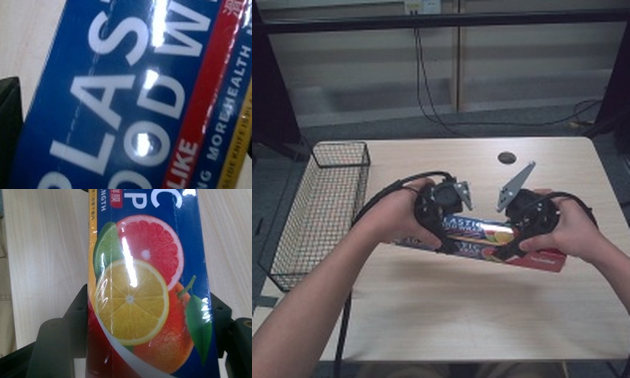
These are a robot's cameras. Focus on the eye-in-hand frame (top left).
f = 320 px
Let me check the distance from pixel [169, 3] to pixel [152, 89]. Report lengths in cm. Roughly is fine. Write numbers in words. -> Two centimetres.
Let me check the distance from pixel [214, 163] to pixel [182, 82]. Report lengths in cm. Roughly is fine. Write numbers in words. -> Two centimetres.
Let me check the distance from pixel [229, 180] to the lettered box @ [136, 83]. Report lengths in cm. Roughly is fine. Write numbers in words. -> Three centimetres.
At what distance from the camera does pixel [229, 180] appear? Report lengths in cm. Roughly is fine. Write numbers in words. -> Eight centimetres.
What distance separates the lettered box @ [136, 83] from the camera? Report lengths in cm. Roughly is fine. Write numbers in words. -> Eight centimetres.
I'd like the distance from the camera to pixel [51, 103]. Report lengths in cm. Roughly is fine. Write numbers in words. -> Eight centimetres.
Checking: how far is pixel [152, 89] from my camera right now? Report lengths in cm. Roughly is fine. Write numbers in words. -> Eight centimetres.
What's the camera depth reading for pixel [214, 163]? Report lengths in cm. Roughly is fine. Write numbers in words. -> Eight centimetres.
